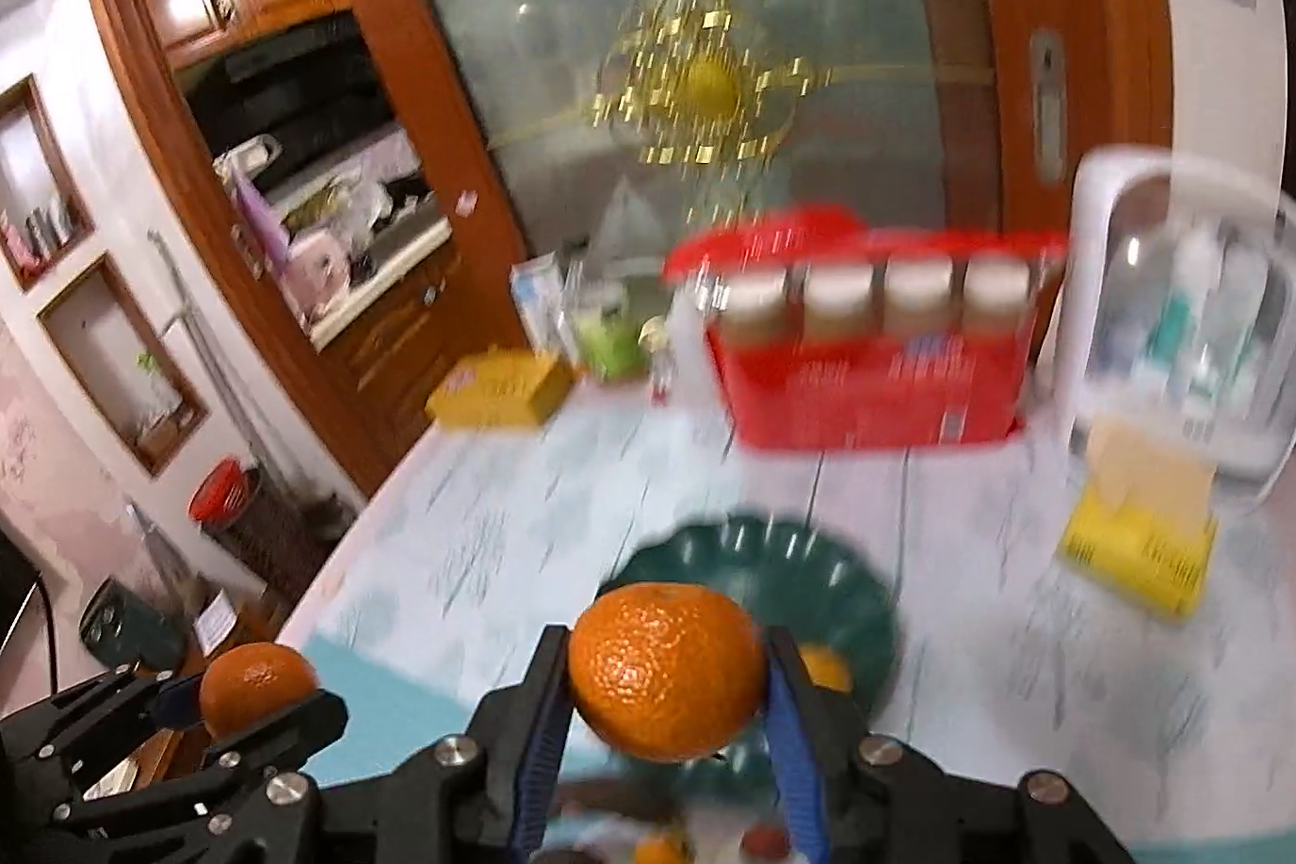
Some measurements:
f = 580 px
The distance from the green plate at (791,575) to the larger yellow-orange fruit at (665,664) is 38.0 cm.
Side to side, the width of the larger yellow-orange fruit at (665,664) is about 3.7 cm.
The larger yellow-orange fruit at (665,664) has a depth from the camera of 9.7 cm.
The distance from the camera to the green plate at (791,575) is 46.0 cm.
